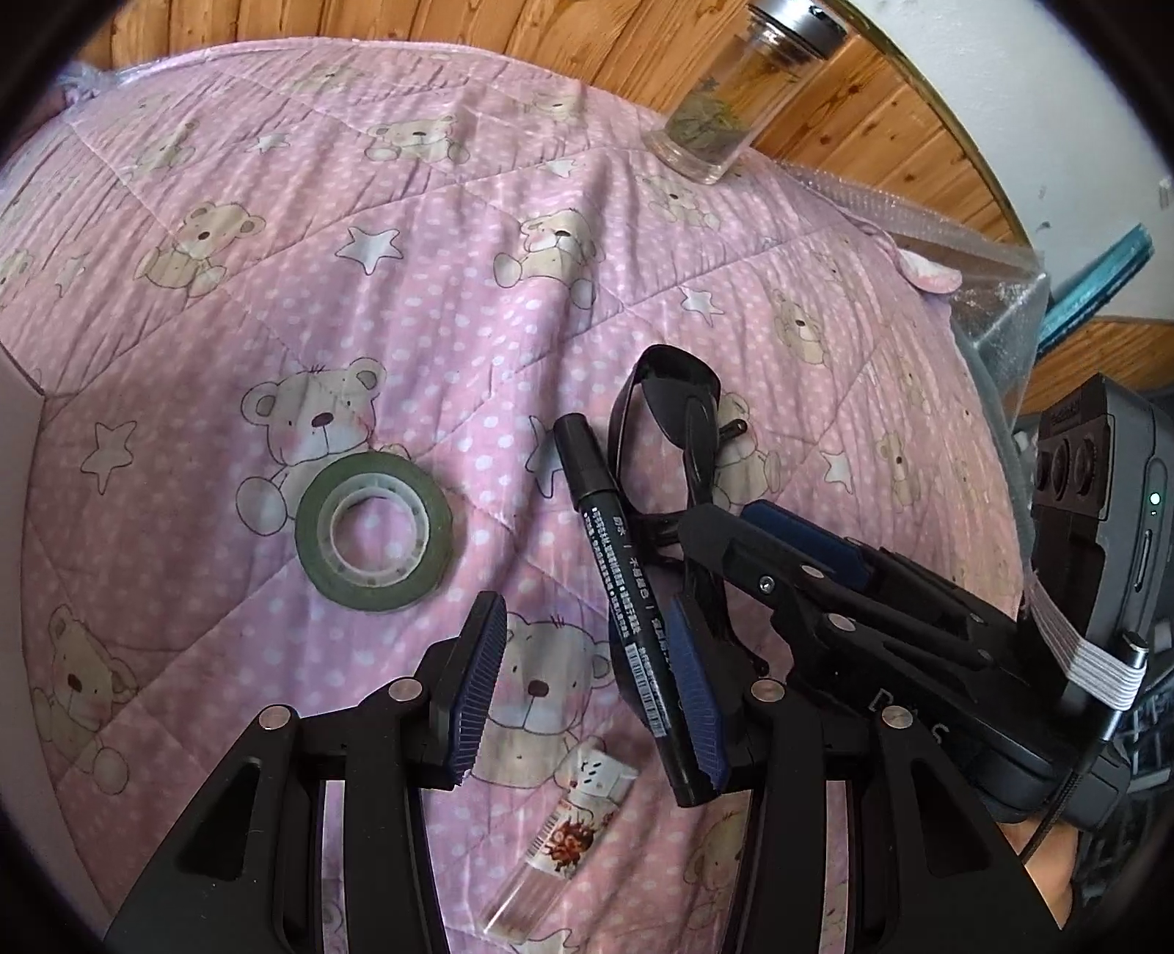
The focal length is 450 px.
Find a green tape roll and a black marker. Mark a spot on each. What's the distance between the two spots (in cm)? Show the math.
Green tape roll: at (365, 475), depth ≈ 12.8 cm
Black marker: at (637, 617), depth ≈ 12.8 cm
Difference in the image plane ≈ 9.3 cm
Depth difference = 12.8 − 12.8 = 0.0 cm
Straight-line distance = √(difference in the image plane² + depth difference²) = √(9.3² + 0.0²) = 9.3 cm
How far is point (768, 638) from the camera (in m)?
0.17
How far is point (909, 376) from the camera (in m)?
0.33
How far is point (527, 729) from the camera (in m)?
0.13
